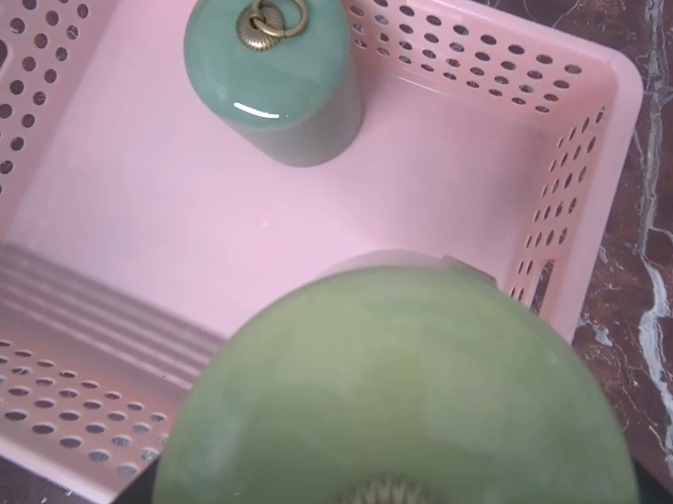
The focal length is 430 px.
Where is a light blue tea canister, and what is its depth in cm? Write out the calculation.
Position in the image: (272, 74)
Edge pixels: (190, 81), (349, 51)
Apparent size = √((349 − 190)² + (81 − 51)²) = 162 px
Real size ≈ 7.6 cm
Depth = focal length × real size / apparent size = 430 × 7.6 / 162 = 20.2 cm
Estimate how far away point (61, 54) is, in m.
0.276
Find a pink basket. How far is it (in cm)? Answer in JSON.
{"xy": [36, 263], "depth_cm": 27.6}
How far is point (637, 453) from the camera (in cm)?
25.1
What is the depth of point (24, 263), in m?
0.276
